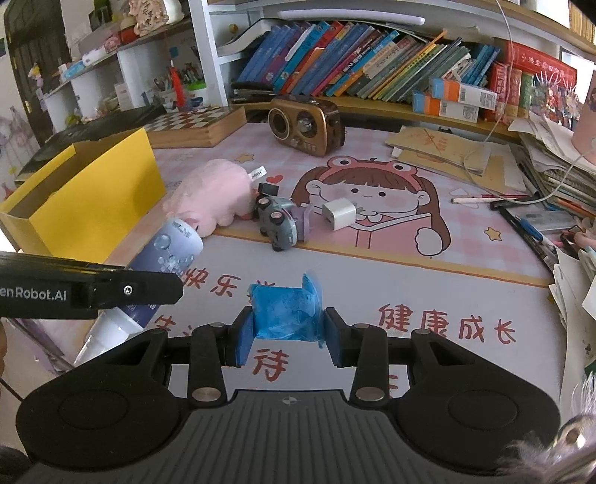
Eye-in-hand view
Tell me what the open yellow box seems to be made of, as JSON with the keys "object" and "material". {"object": "open yellow box", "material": "cardboard"}
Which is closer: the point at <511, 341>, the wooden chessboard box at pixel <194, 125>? point at <511, 341>
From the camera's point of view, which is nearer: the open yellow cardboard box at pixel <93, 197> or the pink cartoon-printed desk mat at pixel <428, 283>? pink cartoon-printed desk mat
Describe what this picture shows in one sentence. A black gripper holds a crumpled blue packet over a cluttered desk with a cartoon-printed mat, a yellow box, a pink plush toy and a shelf of books behind.
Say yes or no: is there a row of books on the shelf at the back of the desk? Yes, there is.
